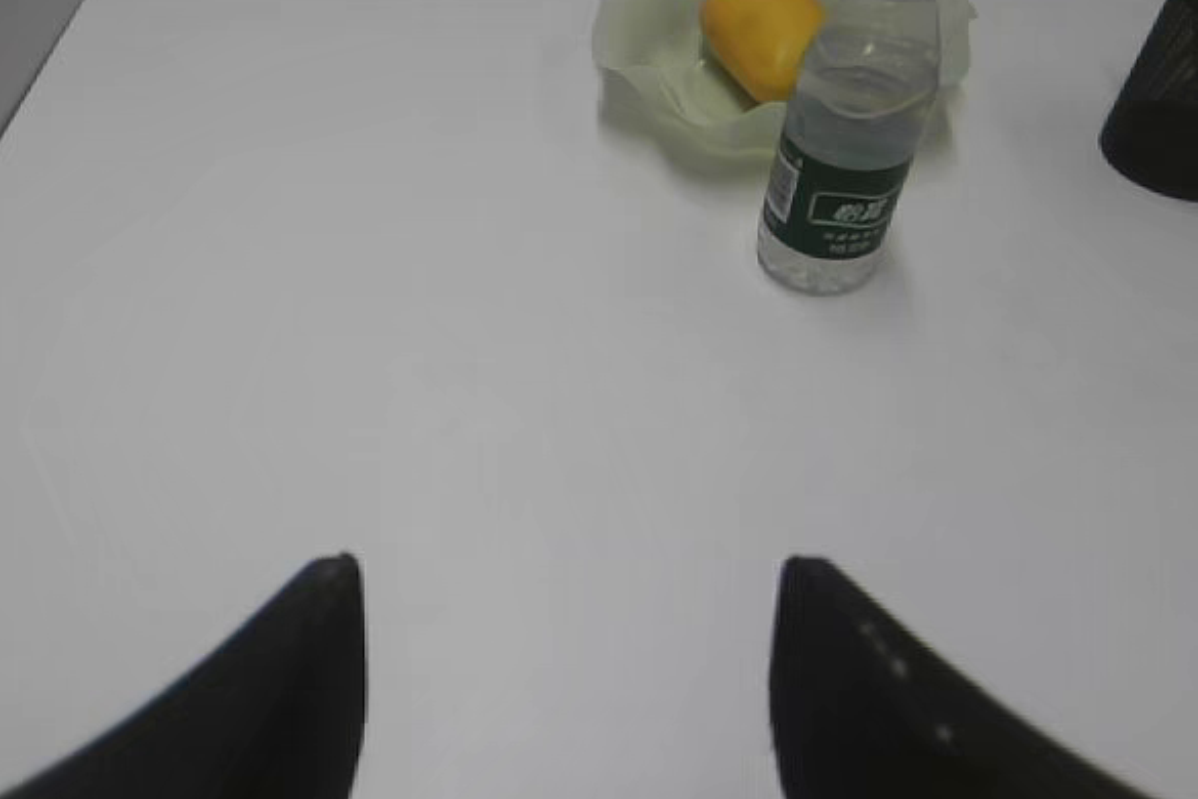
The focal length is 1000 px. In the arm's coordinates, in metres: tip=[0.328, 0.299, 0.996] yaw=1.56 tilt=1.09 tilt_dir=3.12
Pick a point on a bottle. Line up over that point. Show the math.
Bottle: pixel (867, 82)
Where the gripper would land: below the image
Offset right in the image ≈ 0.126 m
Offset up in the image ≈ 0.293 m
Image right, in the arm's axes = (cos(yaw), sin(yaw)) = (cos(1.56), sin(1.56)) = (0.011, 1.000)
Image up, in the arm's axes = (-sin(yaw), cos(yaw)) = (-1.000, 0.011)
Move = offset right × image right + offset up × image up = 0.126 × (0.011, 1.000) + 0.293 × (-1.000, 0.011) = (-0.292, 0.129) m
New position = tip + move = (0.328, 0.299) + (-0.292, 0.129) = (0.036, 0.428) m
Length of the move = √((-0.292)² + 0.129²) = 0.319 m
Lined up already (within 0.02 m)? 0.319 ≥ 0.02, so no
